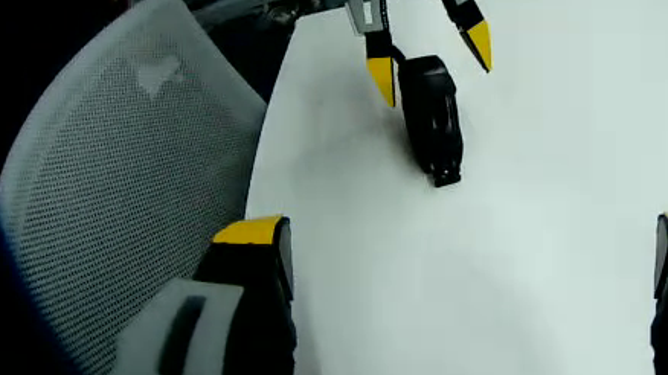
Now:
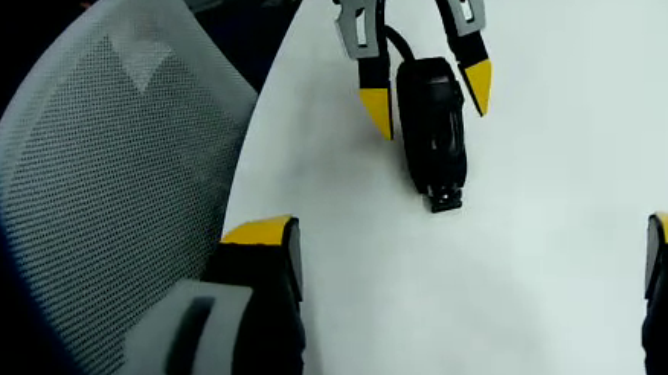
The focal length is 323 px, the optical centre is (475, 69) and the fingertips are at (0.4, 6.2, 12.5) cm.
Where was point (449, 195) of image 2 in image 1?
[449, 170]
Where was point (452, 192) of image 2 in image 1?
[452, 168]
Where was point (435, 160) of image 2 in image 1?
[435, 139]
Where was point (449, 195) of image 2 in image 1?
[449, 170]
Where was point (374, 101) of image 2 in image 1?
[380, 72]
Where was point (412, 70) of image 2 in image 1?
[406, 67]
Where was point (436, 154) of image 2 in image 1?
[437, 133]
